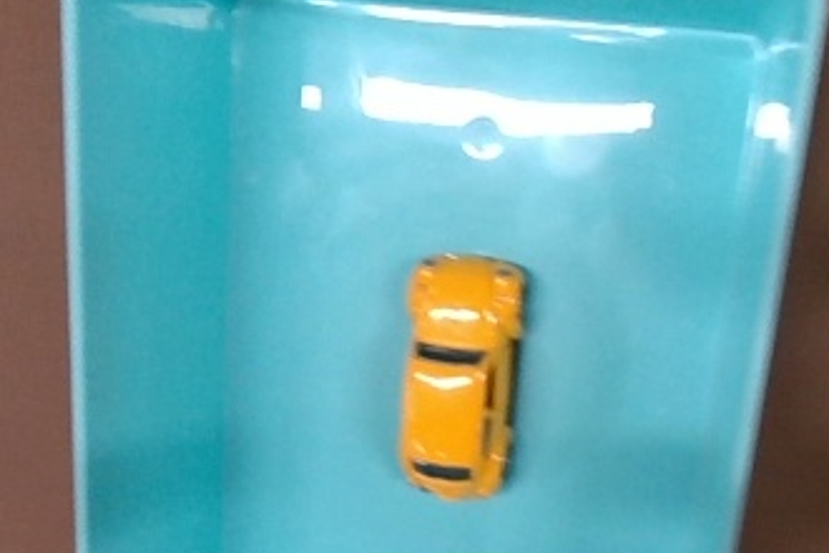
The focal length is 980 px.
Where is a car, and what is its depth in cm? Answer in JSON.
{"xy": [458, 370], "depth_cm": 39.5}
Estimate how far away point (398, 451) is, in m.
0.447
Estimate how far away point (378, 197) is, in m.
0.418
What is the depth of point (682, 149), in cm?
39.4
